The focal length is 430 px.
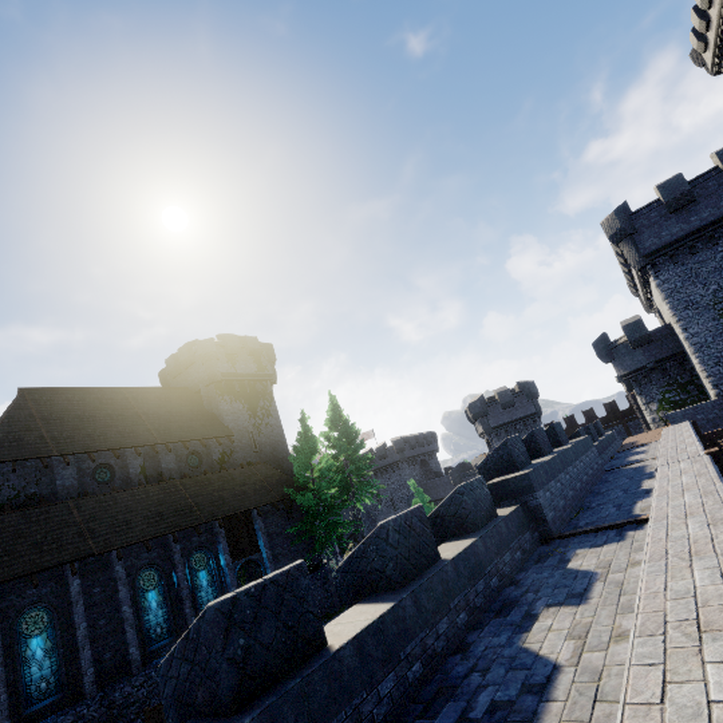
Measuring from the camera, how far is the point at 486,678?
4.98 metres

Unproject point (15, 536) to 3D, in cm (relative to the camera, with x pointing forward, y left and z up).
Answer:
(2015, 1609, -820)

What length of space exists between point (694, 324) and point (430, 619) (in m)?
27.0

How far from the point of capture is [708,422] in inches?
939

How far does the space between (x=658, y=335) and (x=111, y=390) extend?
128 ft

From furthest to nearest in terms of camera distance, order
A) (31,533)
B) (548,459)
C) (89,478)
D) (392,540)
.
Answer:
(89,478), (31,533), (548,459), (392,540)

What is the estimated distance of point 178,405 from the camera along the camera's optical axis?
34048 millimetres

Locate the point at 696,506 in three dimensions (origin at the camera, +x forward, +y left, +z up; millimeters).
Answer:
(5295, -4314, -1878)

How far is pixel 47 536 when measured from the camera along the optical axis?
20.9 meters

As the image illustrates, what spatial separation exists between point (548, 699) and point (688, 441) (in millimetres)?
9792

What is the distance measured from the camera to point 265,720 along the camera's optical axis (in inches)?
147

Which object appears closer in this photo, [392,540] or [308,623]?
[308,623]

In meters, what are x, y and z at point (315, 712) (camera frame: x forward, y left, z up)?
(4.10, 0.45, -3.48)

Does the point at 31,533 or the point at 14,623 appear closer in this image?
the point at 14,623

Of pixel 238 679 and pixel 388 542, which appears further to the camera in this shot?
pixel 388 542

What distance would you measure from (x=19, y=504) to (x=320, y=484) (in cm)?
1629

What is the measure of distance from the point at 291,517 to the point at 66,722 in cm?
1597

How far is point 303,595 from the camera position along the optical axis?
4.91 meters

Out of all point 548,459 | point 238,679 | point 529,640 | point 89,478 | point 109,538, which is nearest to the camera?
point 238,679

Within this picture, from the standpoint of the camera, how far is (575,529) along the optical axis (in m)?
10.5

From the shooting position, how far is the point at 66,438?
1017 inches

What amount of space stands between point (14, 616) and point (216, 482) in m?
12.3

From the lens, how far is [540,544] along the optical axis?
1014 cm
